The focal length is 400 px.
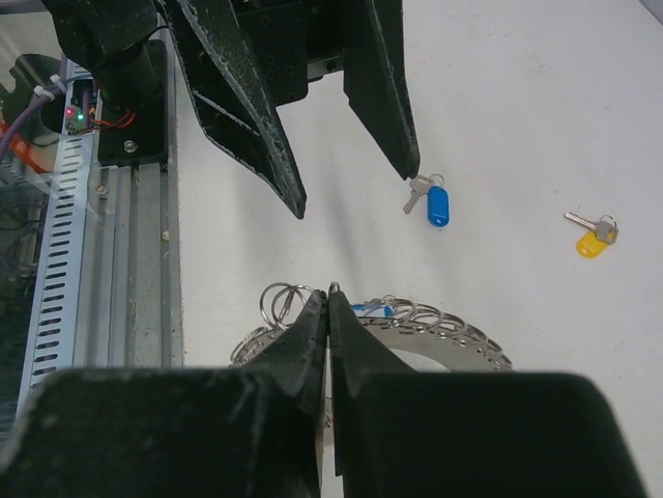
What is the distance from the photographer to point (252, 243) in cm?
38.5

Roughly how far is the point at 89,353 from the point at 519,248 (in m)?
0.401

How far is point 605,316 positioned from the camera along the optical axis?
14.38 inches

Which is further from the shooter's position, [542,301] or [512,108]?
[512,108]

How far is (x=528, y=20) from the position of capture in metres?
0.581

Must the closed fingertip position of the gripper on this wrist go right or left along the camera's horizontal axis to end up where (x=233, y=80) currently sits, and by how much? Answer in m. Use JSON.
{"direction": "left", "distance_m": 0.036}

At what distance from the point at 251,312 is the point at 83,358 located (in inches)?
5.54

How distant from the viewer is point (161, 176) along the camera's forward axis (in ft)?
1.390

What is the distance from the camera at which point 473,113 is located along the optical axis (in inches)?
19.02

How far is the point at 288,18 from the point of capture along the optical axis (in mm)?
182

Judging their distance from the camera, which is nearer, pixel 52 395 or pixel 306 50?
pixel 52 395

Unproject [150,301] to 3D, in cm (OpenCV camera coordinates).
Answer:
(-16.2, 4.4, 35.6)

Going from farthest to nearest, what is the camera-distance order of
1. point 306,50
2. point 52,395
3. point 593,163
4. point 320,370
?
point 593,163
point 306,50
point 320,370
point 52,395

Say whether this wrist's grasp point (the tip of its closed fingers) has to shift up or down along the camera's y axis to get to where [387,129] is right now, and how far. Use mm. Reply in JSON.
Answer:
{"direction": "up", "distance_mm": 73}

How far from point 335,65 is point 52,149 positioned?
0.421 metres

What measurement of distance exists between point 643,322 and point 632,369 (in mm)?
50

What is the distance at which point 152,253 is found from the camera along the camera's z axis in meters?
0.379

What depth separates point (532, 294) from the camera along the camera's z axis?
373 mm

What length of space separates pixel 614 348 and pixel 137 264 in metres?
0.437

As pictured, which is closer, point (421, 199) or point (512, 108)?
point (421, 199)

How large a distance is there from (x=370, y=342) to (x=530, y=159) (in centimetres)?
43.5

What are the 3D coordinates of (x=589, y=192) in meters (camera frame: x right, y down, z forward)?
(0.279, -0.064, 0.433)

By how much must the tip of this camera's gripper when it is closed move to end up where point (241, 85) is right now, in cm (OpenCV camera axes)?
(-3.3, -8.0, 0.2)

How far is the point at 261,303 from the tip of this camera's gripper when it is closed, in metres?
0.216

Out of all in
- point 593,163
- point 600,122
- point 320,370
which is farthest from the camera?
point 600,122

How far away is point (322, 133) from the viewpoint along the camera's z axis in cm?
45.6

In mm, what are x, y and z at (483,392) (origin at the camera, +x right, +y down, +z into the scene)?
(12, 12, 33)
